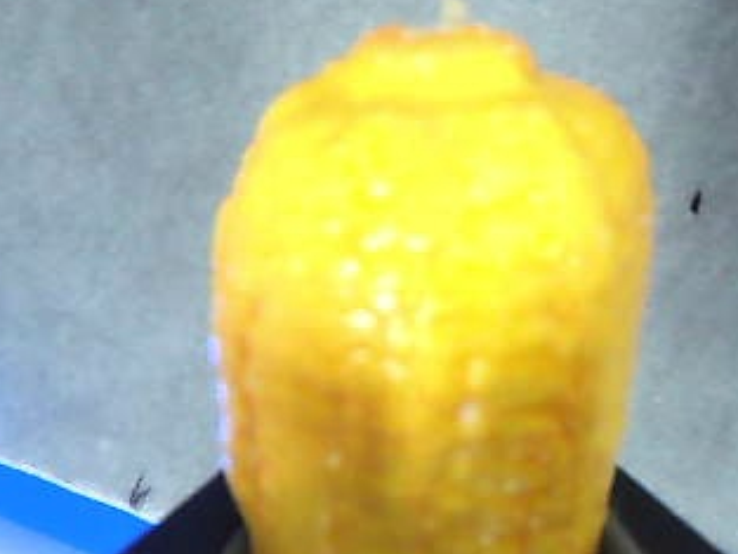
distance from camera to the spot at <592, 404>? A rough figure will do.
Estimated at 10 cm.
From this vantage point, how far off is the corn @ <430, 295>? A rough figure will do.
Roughly 9 cm from the viewpoint.
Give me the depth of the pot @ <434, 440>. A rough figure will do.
There isn't a pot in this view.
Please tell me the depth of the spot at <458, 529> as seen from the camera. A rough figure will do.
Around 10 cm.
